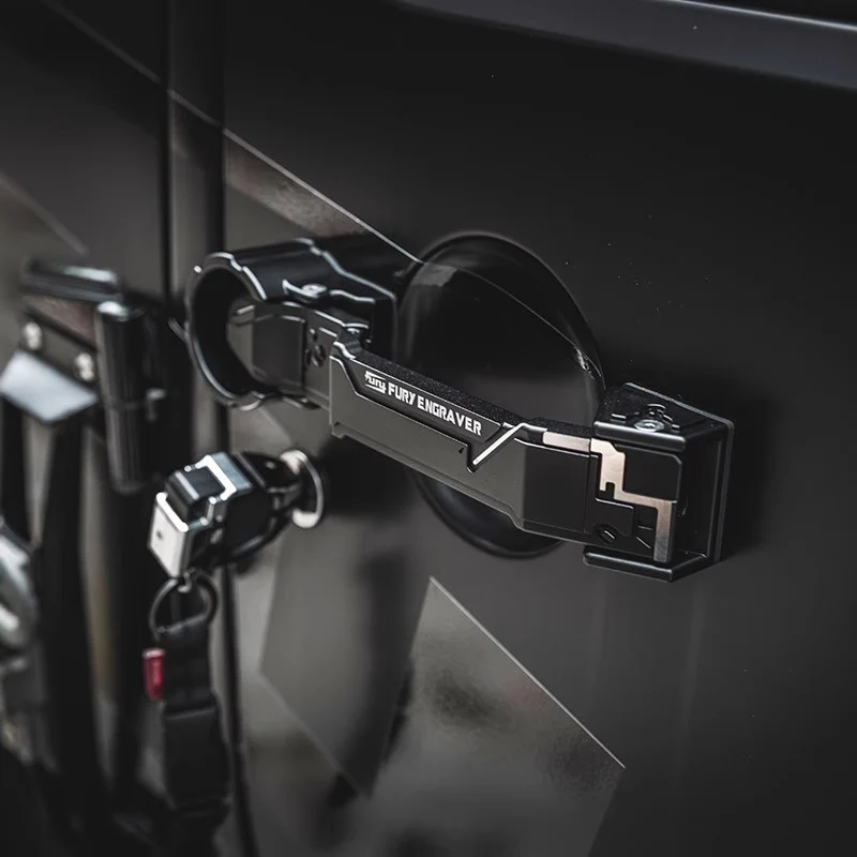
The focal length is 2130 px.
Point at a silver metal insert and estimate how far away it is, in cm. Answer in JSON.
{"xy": [639, 499], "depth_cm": 71.0}
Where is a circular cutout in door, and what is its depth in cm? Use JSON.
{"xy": [497, 358], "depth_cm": 79.5}
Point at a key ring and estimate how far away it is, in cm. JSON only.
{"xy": [183, 589], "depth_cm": 90.9}
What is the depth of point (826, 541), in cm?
69.1
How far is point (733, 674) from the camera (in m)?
0.727
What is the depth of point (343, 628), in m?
0.895
